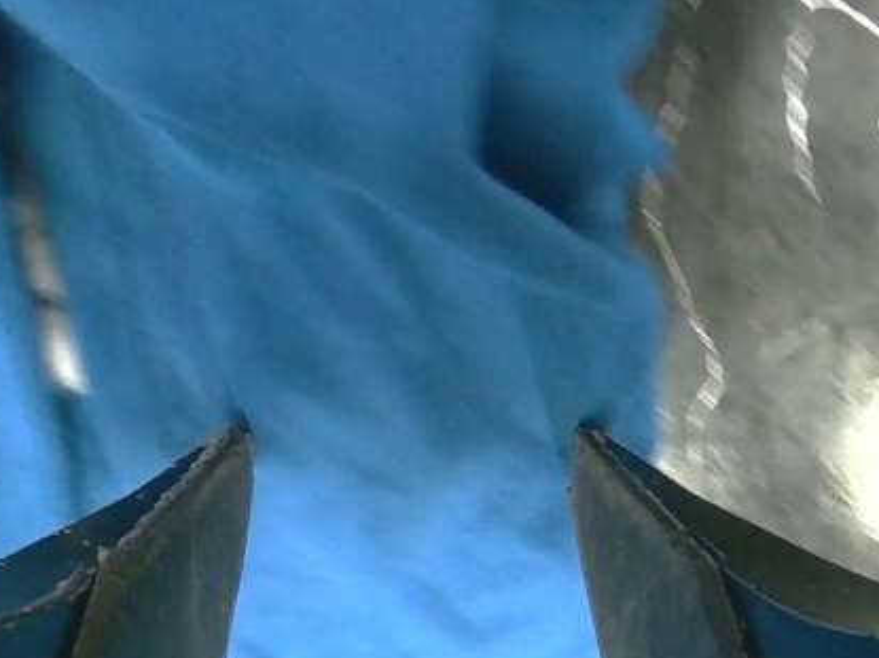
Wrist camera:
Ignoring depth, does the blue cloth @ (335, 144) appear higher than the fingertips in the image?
yes

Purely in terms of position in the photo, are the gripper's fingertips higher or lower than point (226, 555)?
higher

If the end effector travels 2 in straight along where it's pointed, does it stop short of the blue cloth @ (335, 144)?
no

